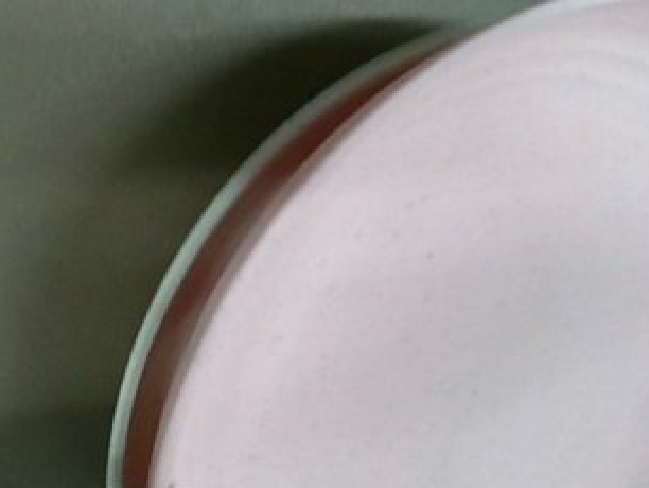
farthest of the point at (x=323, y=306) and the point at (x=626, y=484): point at (x=626, y=484)
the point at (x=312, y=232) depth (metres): 0.171
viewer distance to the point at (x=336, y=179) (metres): 0.167
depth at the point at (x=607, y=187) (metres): 0.204
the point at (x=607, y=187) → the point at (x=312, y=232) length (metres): 0.076
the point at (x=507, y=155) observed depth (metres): 0.188
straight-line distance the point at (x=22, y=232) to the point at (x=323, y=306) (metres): 0.066
